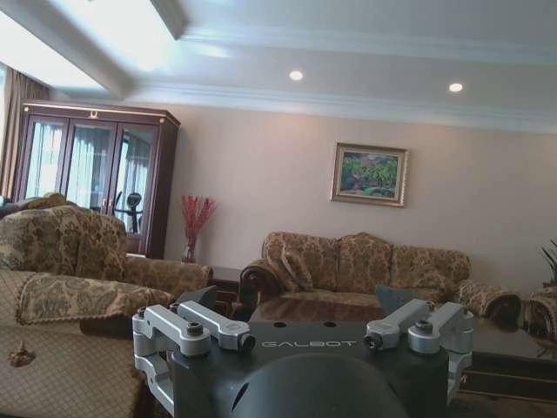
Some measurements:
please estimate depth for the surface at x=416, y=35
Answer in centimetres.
260.0 cm
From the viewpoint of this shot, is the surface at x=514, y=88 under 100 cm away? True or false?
false
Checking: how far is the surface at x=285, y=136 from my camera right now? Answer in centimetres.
365.6 cm
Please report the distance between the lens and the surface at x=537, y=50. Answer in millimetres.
2599 mm
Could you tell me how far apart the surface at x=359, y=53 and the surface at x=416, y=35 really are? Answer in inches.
17.0 in
